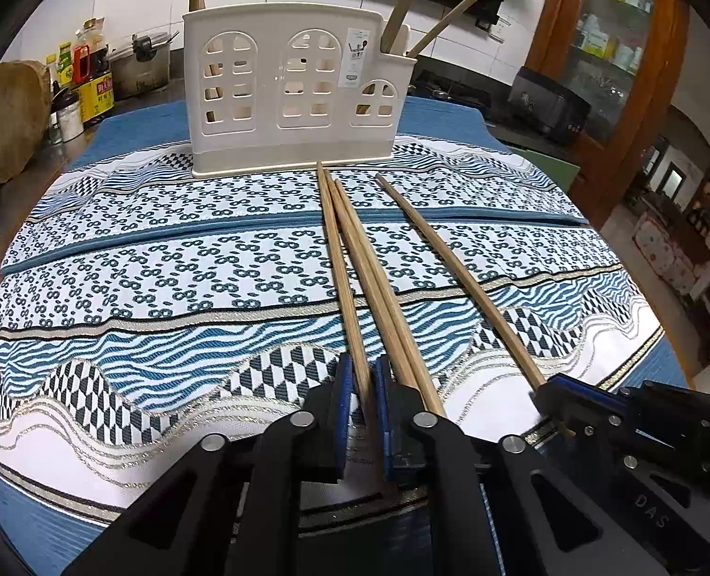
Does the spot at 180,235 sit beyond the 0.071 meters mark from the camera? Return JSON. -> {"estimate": true}
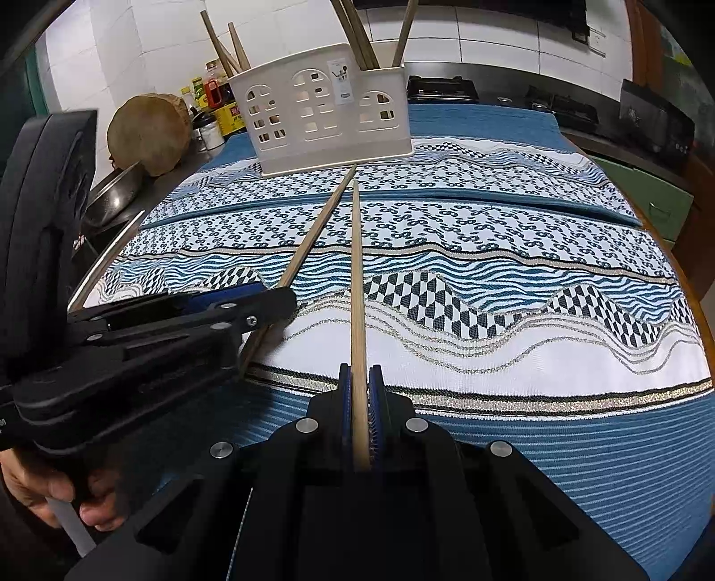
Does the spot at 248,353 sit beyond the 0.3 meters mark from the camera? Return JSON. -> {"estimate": false}
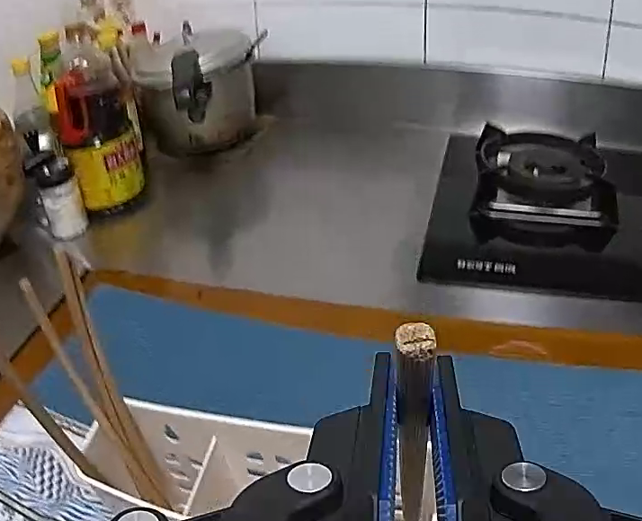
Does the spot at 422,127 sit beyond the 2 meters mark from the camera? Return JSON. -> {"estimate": false}
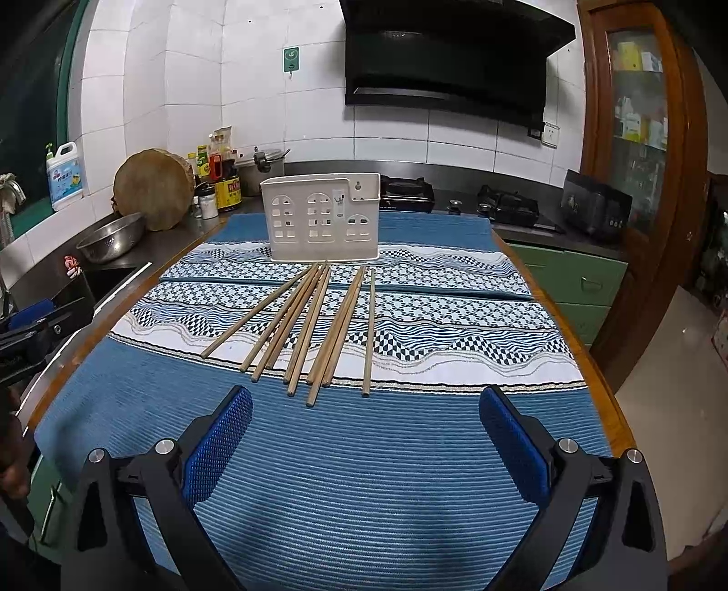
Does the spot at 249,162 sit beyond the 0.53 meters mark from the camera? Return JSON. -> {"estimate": true}
